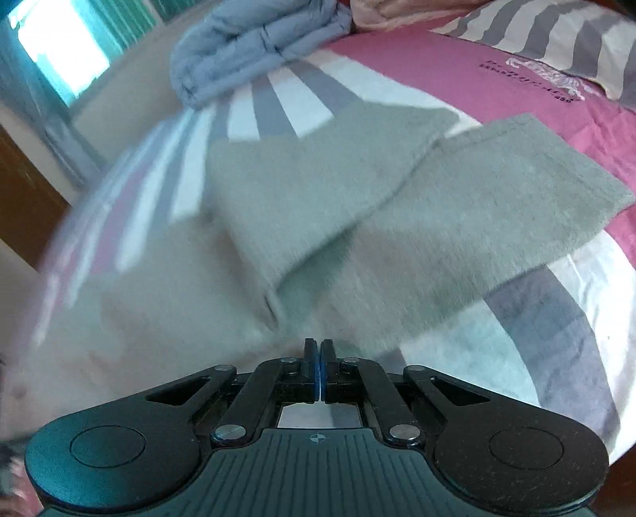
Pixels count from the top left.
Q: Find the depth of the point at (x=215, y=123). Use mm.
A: About 560 mm.
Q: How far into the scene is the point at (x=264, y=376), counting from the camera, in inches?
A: I'd estimate 3.3 in.
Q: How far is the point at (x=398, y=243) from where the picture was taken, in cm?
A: 19.0 cm from the camera.
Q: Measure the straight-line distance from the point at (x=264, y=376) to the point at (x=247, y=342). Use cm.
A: Around 9.6 cm, point to point.
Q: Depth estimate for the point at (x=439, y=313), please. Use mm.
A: It's 155 mm away.
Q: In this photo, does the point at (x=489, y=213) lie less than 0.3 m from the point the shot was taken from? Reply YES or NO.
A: YES
